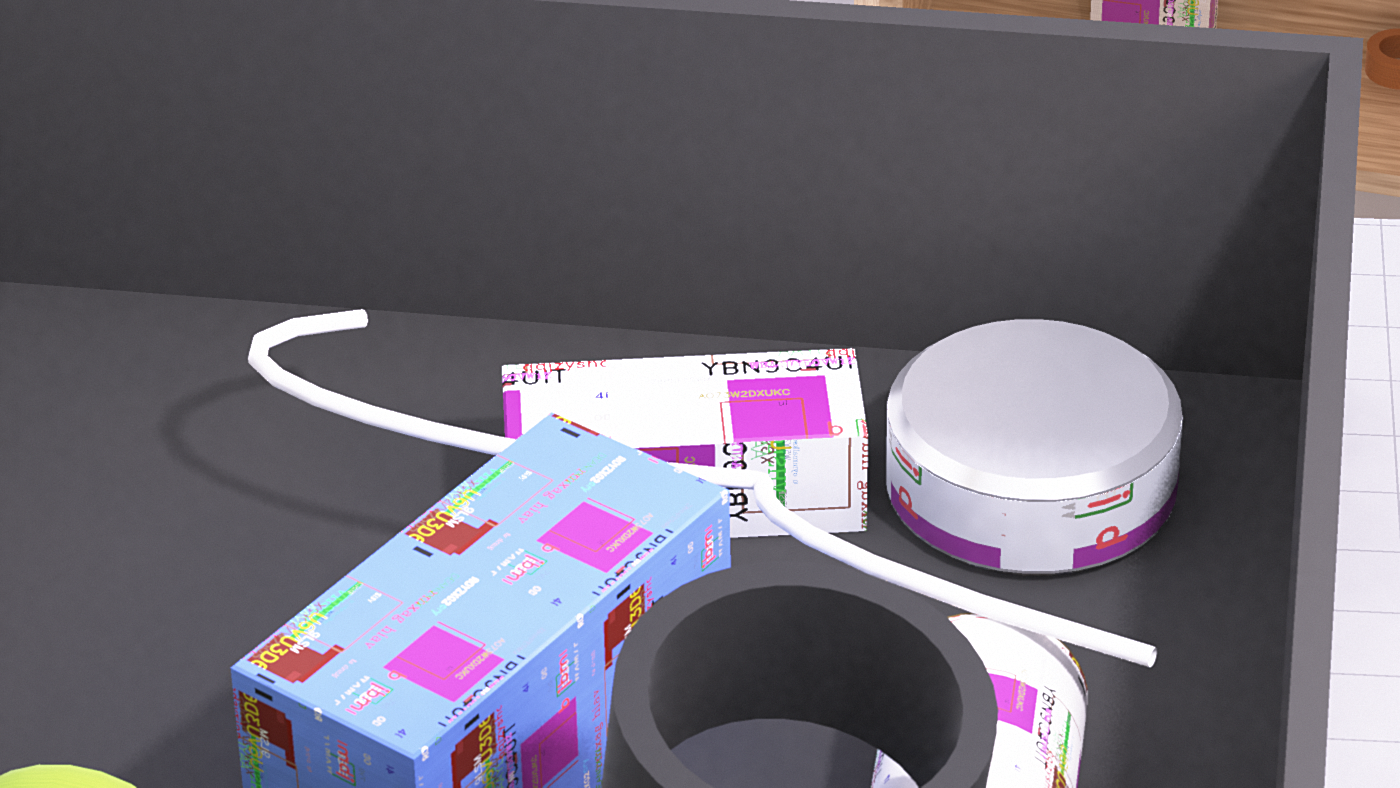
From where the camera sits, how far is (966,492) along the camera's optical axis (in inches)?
48.96

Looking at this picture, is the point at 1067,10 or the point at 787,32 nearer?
the point at 787,32

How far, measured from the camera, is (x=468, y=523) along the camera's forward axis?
117.0 cm

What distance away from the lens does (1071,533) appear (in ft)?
4.09

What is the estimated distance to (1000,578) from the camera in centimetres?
125.9

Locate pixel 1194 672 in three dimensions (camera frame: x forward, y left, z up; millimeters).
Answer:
(1225, -138, -77)

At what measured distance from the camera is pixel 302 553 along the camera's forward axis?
1272 mm

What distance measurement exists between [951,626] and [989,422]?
191mm

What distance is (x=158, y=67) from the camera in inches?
52.19

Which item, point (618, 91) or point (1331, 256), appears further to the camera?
point (618, 91)

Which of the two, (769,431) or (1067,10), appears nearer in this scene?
(769,431)

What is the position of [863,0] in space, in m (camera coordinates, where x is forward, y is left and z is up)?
(2.836, -0.105, 0.254)

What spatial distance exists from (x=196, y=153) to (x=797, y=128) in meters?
0.19

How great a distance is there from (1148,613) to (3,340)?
36.8 cm

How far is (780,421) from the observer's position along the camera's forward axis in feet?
4.13

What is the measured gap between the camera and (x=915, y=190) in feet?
4.30

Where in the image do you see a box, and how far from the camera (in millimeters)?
[482,626], 1136 millimeters

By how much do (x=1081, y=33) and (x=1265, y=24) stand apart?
6.029ft
